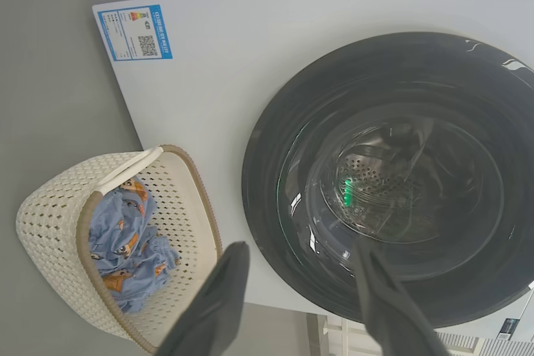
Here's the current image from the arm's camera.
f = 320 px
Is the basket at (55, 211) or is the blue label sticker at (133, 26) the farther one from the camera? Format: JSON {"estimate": "blue label sticker"}
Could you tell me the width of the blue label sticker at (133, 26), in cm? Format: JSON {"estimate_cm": 6.6}
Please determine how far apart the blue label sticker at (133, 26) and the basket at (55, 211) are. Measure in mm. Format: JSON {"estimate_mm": 266}
